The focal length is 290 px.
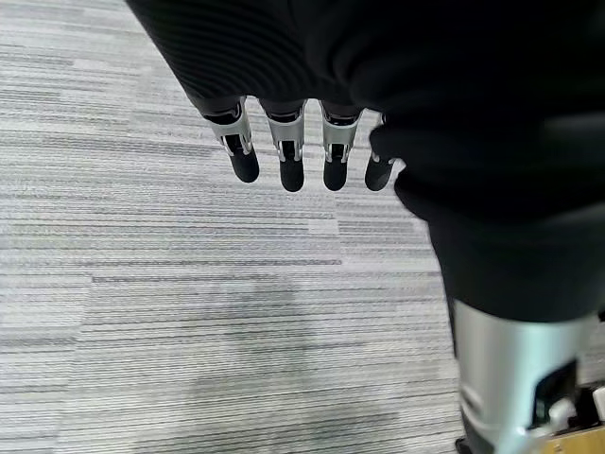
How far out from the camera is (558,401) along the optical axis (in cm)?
6.8

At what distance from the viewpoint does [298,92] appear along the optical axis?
0.288ft

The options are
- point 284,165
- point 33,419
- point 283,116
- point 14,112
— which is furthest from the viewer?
point 14,112

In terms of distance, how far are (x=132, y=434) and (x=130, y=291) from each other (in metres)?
0.21

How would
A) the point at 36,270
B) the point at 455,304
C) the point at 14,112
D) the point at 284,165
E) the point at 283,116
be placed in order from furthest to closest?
the point at 14,112 → the point at 36,270 → the point at 284,165 → the point at 283,116 → the point at 455,304

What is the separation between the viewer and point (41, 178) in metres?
0.55

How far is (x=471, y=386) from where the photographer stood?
2.96 inches

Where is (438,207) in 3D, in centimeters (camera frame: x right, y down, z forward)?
(2.6, -0.7, 6.0)

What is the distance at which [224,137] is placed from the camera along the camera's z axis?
13.8 cm

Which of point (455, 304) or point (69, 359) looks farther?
point (69, 359)

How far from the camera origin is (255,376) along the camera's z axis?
491 millimetres

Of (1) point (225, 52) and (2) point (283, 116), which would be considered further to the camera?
(2) point (283, 116)

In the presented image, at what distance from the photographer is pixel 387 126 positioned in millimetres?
65

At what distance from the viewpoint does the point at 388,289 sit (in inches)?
23.53

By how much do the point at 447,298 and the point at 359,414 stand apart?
0.51 m

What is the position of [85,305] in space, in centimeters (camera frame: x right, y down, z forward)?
(-36.3, 9.9, 48.3)

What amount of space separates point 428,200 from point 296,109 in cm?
9.1

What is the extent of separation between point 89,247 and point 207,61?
568mm

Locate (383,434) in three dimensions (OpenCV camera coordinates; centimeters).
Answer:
(12.3, 31.7, 49.4)

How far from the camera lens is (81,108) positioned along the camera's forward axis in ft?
2.03

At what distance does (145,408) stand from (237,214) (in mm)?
357

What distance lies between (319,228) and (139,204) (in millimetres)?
351

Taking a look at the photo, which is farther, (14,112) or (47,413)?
(14,112)
